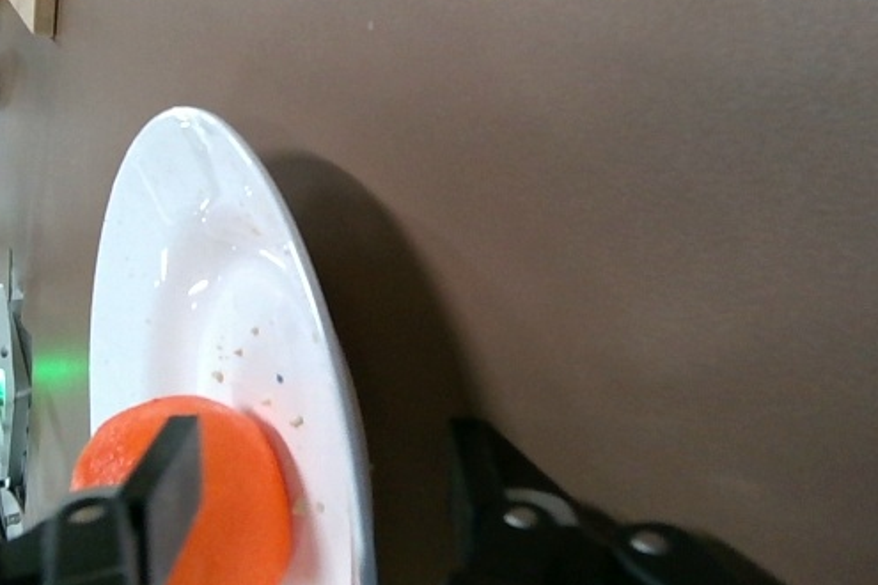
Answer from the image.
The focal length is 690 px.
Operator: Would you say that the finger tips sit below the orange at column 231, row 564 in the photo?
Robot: No.
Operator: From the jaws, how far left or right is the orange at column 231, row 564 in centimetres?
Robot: Left 2.7 cm.
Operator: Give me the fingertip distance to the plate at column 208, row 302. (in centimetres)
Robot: Roughly 10.8 cm.
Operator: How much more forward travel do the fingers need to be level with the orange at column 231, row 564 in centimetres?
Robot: Roughly 1.7 cm.
